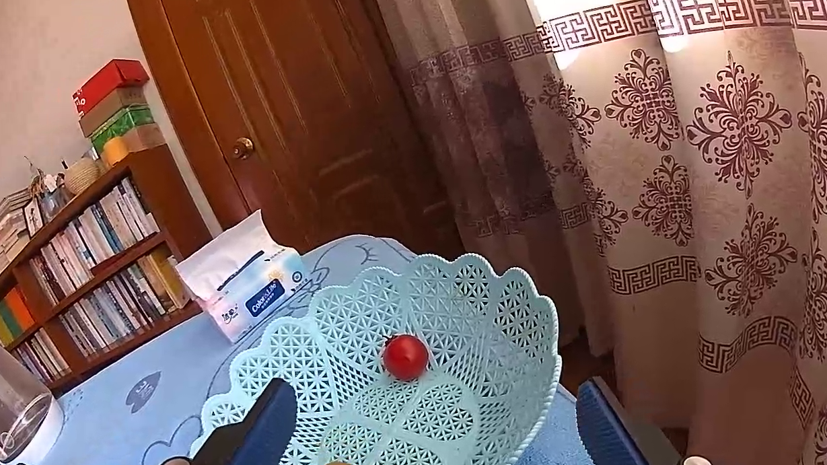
Operator: what's the camera-frame offset from the red cherry tomato at (405, 356) to the light blue lattice basket at (435, 442) (left/right, up/down, forward/back)? Measure in cm. Count right and down and forward as positive.
Robot: (1.9, 4.0, -4.4)
Operator: If the fingers spread to 7 cm, is the red cherry tomato at (405, 356) too wide for them? Reply YES or NO.
Robot: NO
